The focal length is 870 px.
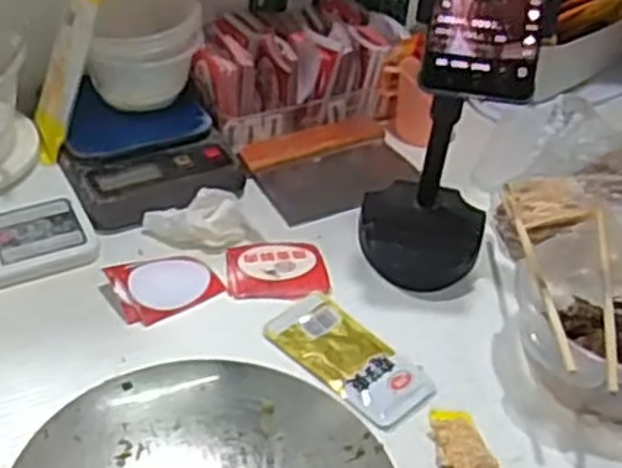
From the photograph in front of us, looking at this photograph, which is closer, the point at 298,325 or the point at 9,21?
the point at 298,325

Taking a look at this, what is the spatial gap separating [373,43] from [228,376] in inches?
16.45

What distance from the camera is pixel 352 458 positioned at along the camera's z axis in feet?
1.71

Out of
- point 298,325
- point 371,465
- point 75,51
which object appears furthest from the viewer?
point 75,51

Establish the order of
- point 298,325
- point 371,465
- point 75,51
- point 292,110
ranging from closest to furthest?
point 371,465 → point 298,325 → point 75,51 → point 292,110

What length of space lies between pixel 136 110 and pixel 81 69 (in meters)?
0.08

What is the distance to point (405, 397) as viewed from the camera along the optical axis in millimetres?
601

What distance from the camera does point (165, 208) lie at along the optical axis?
0.72 meters

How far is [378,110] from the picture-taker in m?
0.87

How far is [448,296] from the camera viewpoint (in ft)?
2.30

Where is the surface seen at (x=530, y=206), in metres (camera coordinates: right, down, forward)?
(0.180, -0.021, 0.732)

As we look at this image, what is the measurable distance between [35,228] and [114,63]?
160 mm

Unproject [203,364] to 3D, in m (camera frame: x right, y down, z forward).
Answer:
(-0.070, 0.085, 0.557)

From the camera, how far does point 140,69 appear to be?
76.9 centimetres

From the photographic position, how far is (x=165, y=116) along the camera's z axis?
2.641 ft

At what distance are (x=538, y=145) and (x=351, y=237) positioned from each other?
19.9 cm

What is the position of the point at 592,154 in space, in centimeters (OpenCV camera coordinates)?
(23.3, -6.5, 74.6)

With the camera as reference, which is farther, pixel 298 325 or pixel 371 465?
pixel 298 325

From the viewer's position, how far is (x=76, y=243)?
2.245 feet

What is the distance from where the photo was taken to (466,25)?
56.7 cm

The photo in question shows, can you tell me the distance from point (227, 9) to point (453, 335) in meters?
0.40

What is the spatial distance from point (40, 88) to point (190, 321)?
265 mm

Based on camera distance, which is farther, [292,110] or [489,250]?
[292,110]
